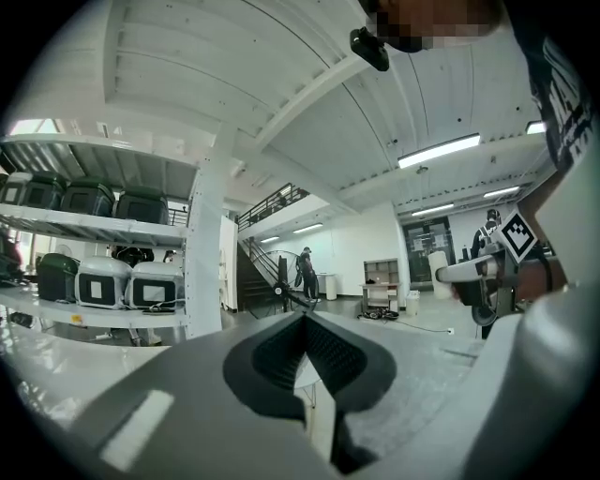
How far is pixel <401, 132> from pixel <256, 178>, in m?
6.394 meters
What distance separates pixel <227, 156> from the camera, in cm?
124.3 centimeters
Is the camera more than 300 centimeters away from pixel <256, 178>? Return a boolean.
true
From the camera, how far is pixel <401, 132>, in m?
1.342 meters
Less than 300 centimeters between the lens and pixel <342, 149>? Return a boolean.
true
